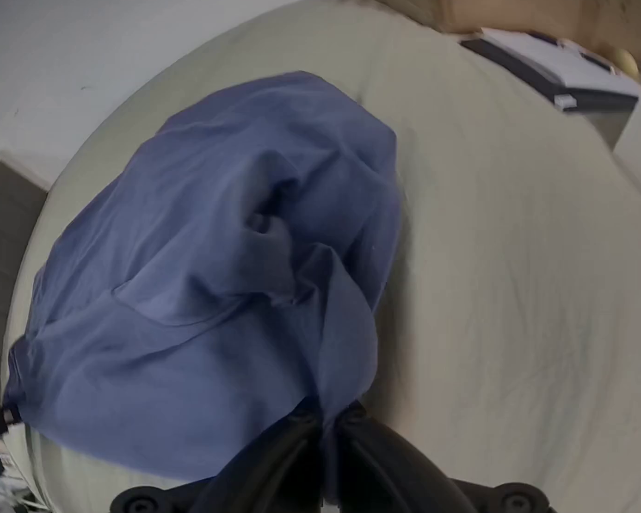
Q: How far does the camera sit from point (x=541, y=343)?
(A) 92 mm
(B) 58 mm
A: A
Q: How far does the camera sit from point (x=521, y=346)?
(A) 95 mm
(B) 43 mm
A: A
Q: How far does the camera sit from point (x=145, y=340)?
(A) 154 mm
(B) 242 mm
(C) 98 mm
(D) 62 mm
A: A
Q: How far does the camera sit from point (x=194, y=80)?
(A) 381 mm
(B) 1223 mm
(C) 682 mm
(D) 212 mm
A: A
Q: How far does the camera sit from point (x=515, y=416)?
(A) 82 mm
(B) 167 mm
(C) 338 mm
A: A
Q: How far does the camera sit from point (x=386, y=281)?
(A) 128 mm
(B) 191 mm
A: A
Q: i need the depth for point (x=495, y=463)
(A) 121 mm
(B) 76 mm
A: B
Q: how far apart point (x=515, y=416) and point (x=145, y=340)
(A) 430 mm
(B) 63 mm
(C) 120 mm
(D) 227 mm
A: D
